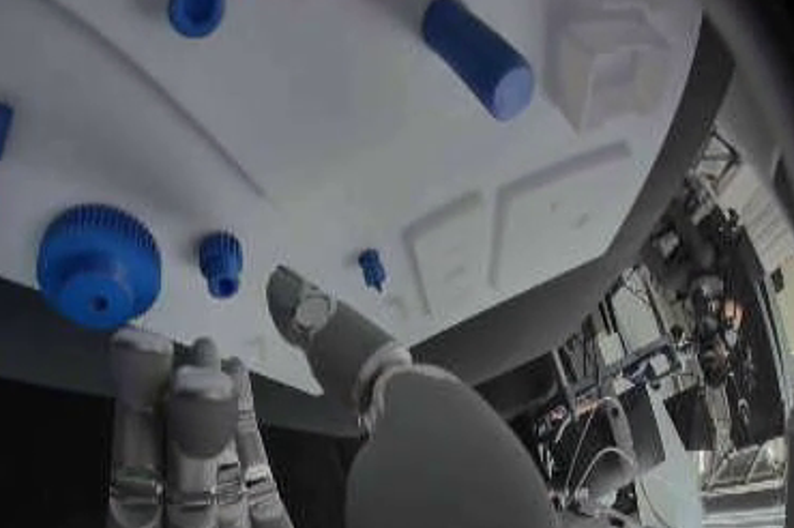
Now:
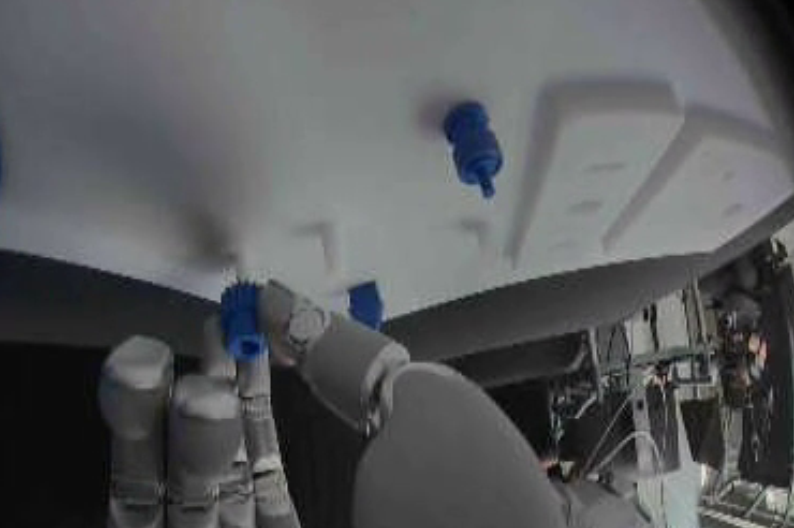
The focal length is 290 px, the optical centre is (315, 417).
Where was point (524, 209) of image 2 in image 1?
[421, 284]
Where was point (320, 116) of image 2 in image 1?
[300, 269]
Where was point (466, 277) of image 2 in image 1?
[404, 334]
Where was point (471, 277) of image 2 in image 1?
[407, 334]
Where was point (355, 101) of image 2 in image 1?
[314, 261]
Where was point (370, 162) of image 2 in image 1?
[325, 283]
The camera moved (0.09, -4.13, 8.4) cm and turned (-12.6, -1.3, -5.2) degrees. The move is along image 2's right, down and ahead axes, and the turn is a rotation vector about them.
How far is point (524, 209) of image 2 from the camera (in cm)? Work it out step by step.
Match in image 1: (421, 284)
Lens distortion: too large to triangulate
Depth by eye ≈ 9.7 cm
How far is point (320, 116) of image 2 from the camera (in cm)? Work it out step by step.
Match in image 1: (300, 269)
Lens distortion: too large to triangulate
Depth by eye ≈ 6.2 cm
